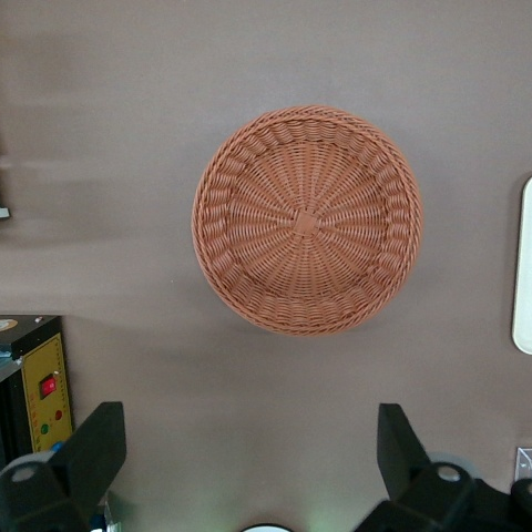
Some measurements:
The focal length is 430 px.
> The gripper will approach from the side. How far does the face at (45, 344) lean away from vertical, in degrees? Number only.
2
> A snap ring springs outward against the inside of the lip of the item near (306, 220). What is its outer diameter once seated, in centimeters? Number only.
27.3
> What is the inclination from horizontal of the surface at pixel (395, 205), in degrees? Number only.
58
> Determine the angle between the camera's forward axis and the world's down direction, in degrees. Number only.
12
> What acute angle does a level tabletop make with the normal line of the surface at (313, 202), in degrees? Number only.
86
